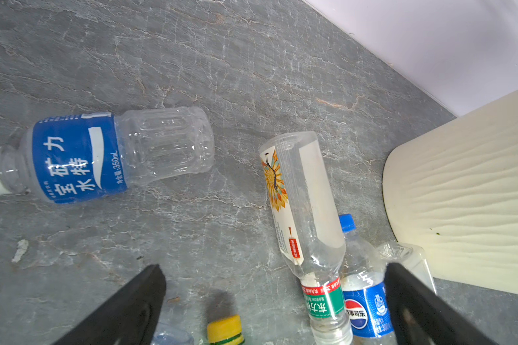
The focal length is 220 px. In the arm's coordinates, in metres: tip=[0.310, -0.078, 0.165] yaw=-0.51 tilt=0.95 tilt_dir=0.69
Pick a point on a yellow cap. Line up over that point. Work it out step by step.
Yellow cap: at (224, 335)
Spot straight below the gripper: (196, 264)
Offset right in the image ≈ 0.024 m
Offset up in the image ≈ -0.051 m
Image right, in the arm's axes = (cos(yaw), sin(yaw)) = (cos(-0.51), sin(-0.51)) = (0.873, -0.488)
Image up, in the arm's axes = (-sin(yaw), cos(yaw)) = (0.488, 0.873)
Move = offset right * image right + offset up * image up = 0.024 * (0.873, -0.488) + (-0.051) * (0.488, 0.873) = (-0.004, -0.056) m
Goal = tip + move = (0.310, -0.078) + (-0.004, -0.056) = (0.306, -0.134) m
Length of the move = sqrt((-0.004)^2 + (-0.056)^2) = 0.056 m
Lined up to begin with (within 0.02 m)? 0.056 >= 0.02, so no
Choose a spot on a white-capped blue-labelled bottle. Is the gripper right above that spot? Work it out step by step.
White-capped blue-labelled bottle: at (81, 157)
Spot straight below the gripper: (196, 264)
Offset right in the image ≈ -0.098 m
Offset up in the image ≈ 0.068 m
Image right, in the arm's axes = (cos(yaw), sin(yaw)) = (cos(-0.51), sin(-0.51)) = (0.873, -0.488)
Image up, in the arm's axes = (-sin(yaw), cos(yaw)) = (0.488, 0.873)
Move = offset right * image right + offset up * image up = -0.098 * (0.873, -0.488) + 0.068 * (0.488, 0.873) = (-0.052, 0.107) m
Goal = tip + move = (0.310, -0.078) + (-0.052, 0.107) = (0.258, 0.029) m
Length of the move = sqrt((-0.052)^2 + 0.107^2) = 0.119 m
Lined up (within 0.02 m)? 0.119 >= 0.02, so no
